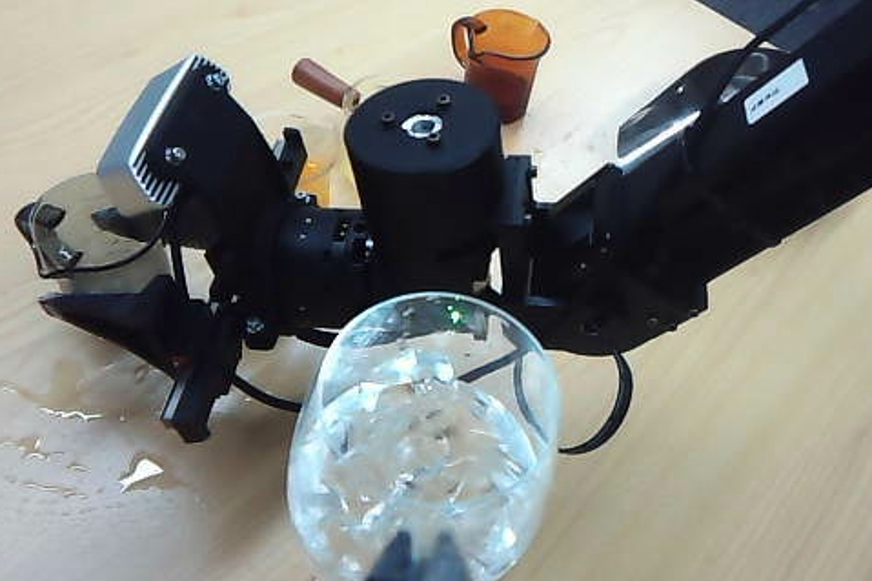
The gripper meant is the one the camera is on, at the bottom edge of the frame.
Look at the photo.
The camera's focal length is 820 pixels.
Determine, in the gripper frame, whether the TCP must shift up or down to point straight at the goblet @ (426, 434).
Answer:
down
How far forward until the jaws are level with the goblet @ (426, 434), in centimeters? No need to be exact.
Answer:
11 cm
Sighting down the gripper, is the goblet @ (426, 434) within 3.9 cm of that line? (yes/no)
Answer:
no
